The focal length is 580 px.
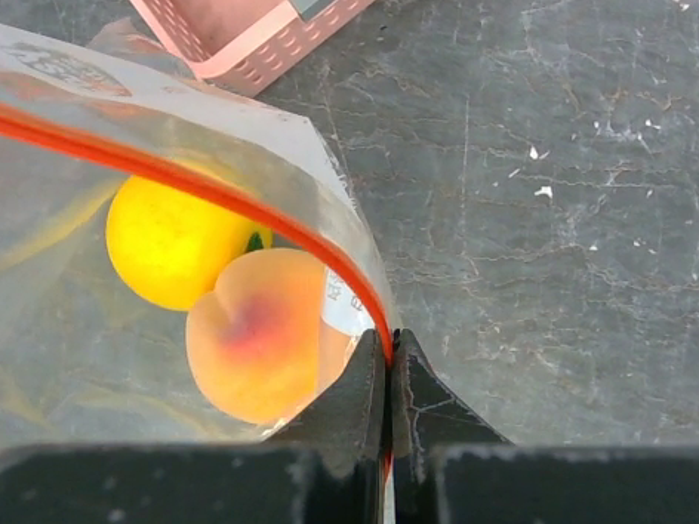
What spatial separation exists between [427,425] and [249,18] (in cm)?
35.7

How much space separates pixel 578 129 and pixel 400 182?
116 mm

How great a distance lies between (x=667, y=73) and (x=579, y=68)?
53 millimetres

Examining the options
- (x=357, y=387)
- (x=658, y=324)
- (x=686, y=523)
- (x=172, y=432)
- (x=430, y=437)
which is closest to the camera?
(x=686, y=523)

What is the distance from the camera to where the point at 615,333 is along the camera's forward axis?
346mm

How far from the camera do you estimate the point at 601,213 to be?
348mm

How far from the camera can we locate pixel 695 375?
0.338 meters

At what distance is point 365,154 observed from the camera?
37.3 cm

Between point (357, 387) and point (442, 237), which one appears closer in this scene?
point (357, 387)

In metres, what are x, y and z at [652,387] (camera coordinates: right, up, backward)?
(0.188, -0.078, -0.342)

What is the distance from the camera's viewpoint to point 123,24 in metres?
0.392

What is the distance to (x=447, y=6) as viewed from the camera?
364 mm

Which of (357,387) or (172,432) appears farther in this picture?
(172,432)

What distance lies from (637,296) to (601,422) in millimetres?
82

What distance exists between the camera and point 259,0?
38.1 centimetres

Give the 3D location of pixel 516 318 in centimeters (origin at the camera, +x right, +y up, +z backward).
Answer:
(10.5, -3.6, -35.7)

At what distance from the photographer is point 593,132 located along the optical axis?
0.349 metres

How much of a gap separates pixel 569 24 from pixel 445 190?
12.9 centimetres

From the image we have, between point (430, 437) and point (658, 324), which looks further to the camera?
point (658, 324)

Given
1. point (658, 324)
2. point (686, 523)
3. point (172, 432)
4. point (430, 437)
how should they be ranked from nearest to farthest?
point (686, 523), point (430, 437), point (172, 432), point (658, 324)

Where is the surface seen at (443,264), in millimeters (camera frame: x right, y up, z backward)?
(60, -1, -364)

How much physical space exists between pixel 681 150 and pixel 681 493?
1.212 feet

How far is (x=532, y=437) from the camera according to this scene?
35.5 centimetres
